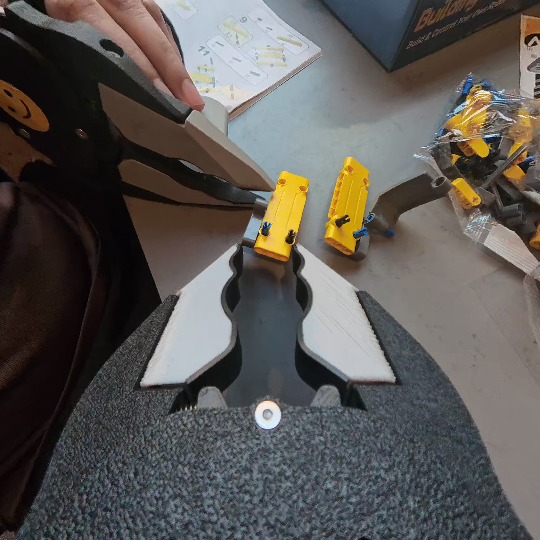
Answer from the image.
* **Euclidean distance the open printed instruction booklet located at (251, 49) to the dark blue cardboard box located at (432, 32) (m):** 0.157
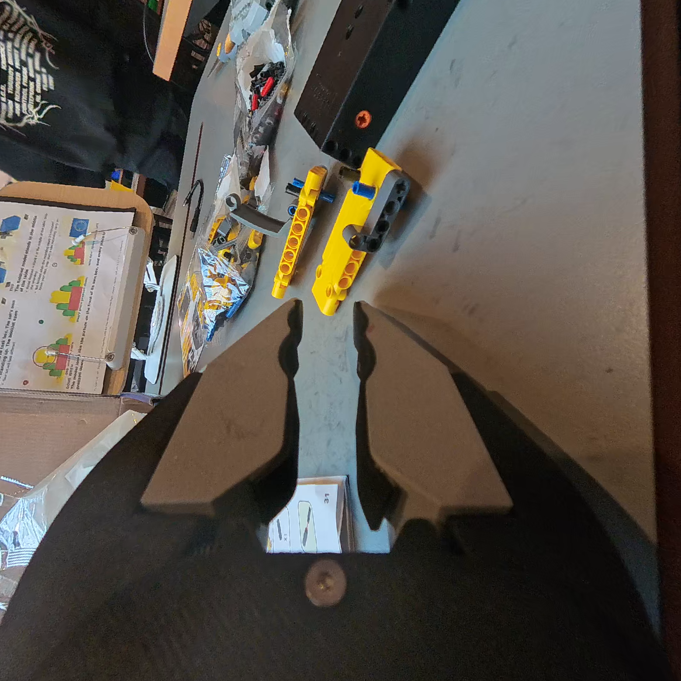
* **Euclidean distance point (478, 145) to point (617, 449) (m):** 0.101
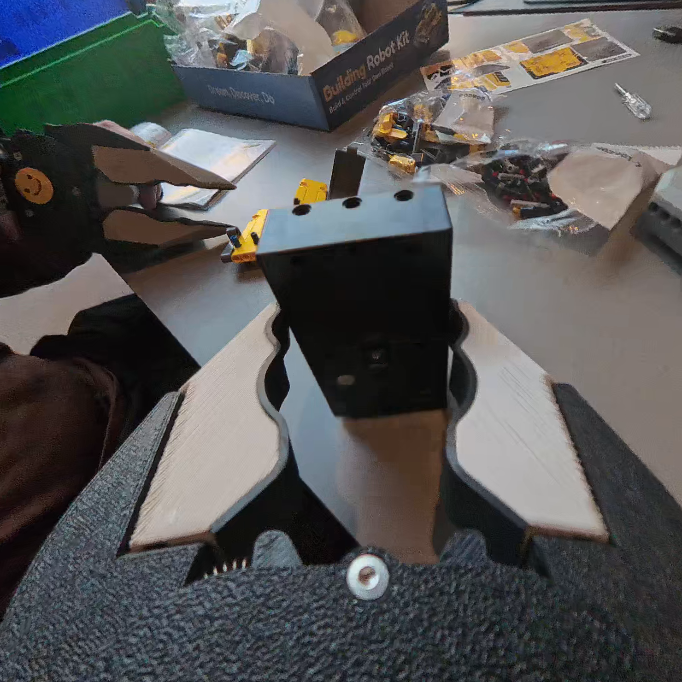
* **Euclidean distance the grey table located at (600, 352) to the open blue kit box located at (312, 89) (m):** 0.366
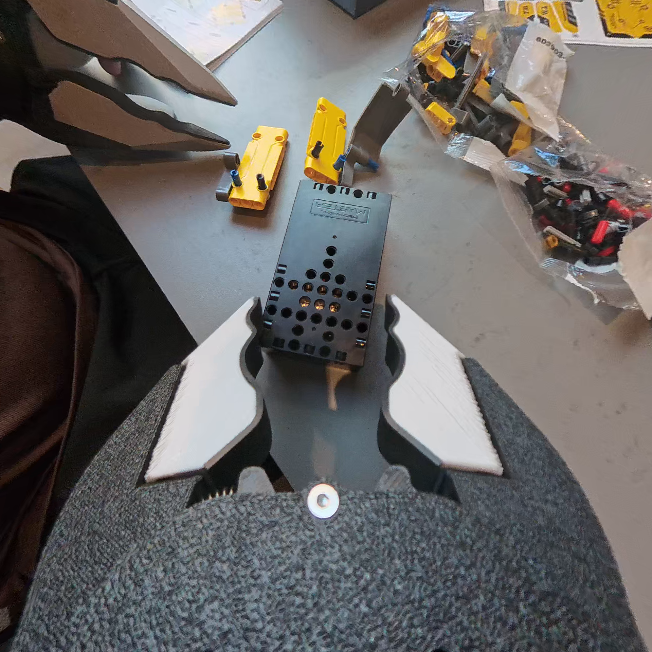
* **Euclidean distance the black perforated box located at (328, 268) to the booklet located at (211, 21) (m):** 0.272
